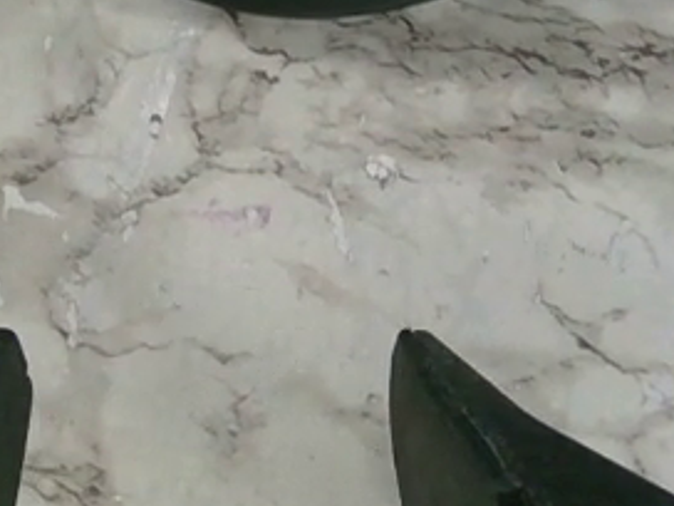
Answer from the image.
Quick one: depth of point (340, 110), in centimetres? It's about 27.1 cm away.
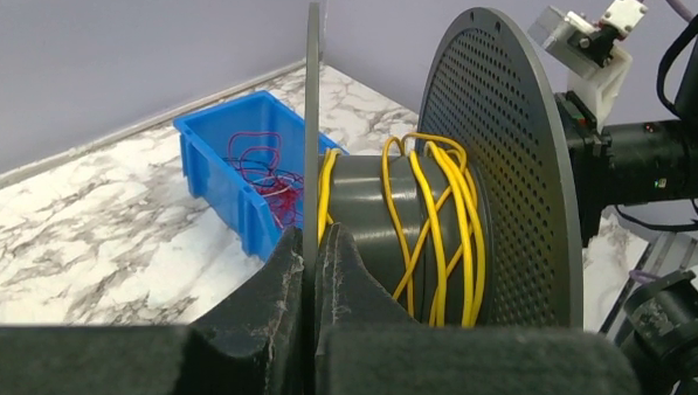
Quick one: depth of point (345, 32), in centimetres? It's about 105.6 cm away.
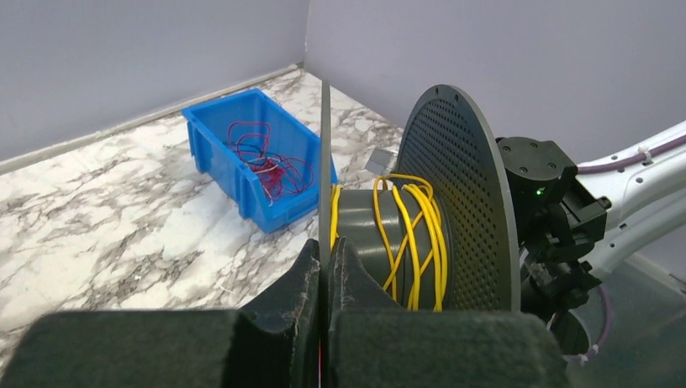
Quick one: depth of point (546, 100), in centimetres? It's about 69.8 cm away.
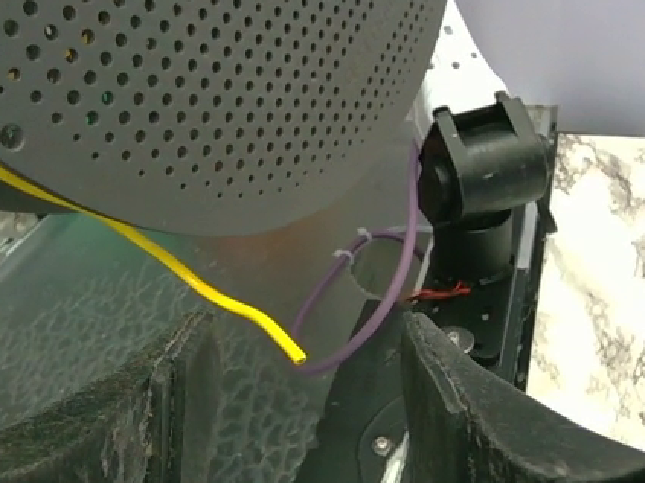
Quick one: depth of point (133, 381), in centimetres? It's about 10.1 cm away.
